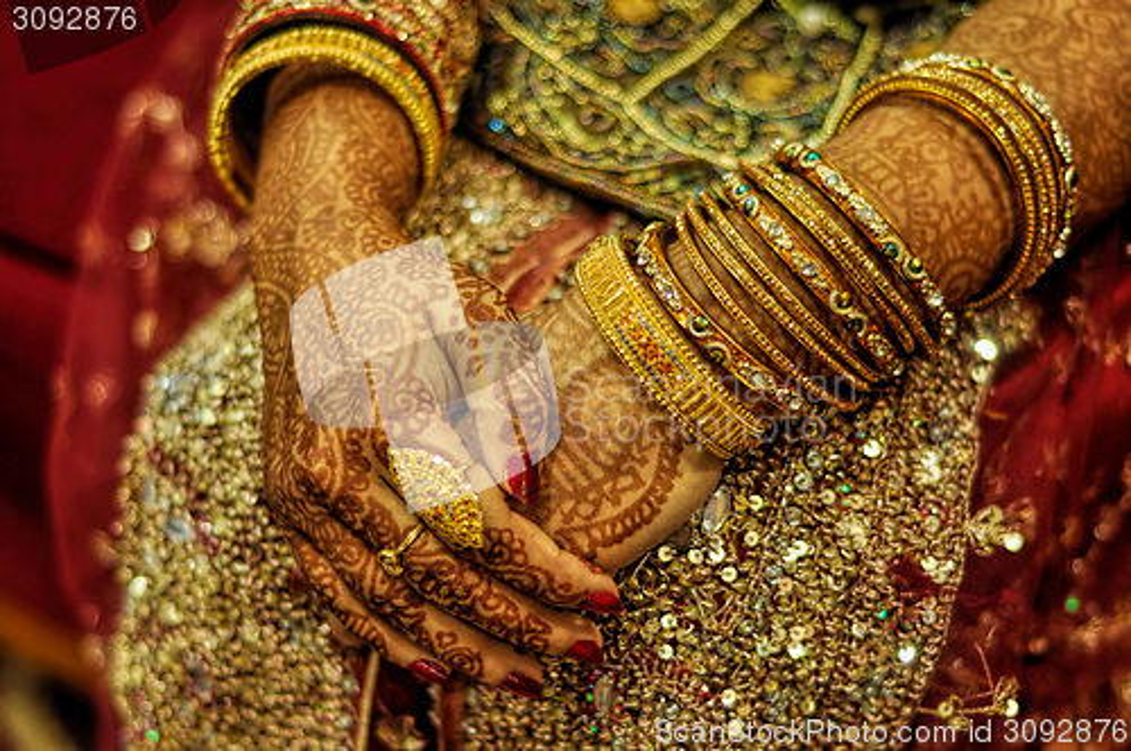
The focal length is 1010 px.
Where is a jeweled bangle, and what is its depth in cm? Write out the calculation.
Location: (1012, 150)
Opposite edges: (939, 55), (1064, 252)
Size in pixels = √((1064 − 939)² + (252 − 55)²) = 233 px
Actual size ≈ 6.5 cm
Distance = focal length × actual size / size in pixels = 1010 × 6.5 / 233 = 28.2 cm
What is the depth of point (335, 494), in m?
0.26
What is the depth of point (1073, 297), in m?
0.32
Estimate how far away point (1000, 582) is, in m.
0.31
